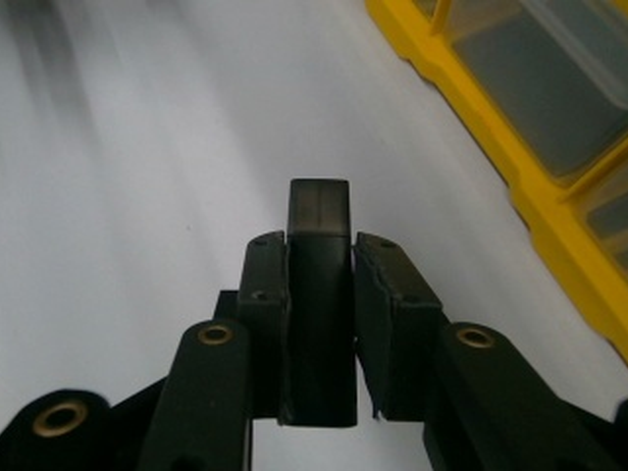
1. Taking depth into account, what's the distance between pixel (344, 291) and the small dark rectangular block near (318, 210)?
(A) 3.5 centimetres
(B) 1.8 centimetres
(B) 1.8 centimetres
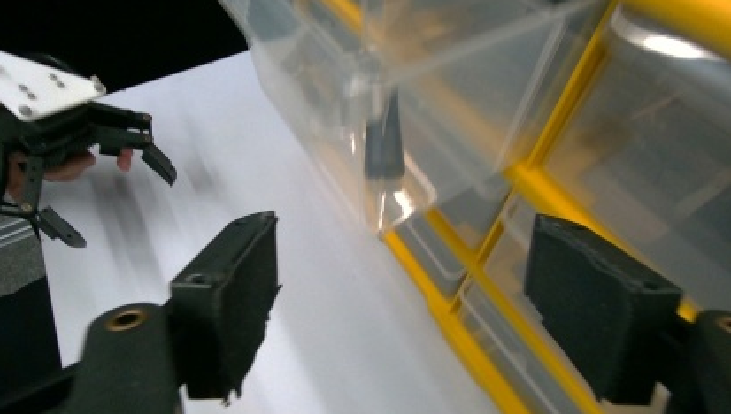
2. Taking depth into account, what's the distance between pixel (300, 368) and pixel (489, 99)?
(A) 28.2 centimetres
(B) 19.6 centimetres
(A) 28.2 centimetres
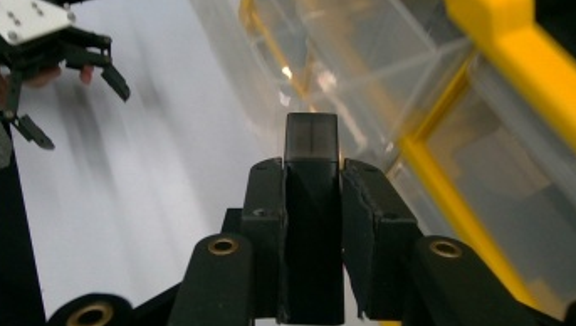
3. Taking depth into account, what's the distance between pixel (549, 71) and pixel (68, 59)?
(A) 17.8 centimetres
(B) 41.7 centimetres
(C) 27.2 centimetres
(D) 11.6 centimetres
(B) 41.7 centimetres
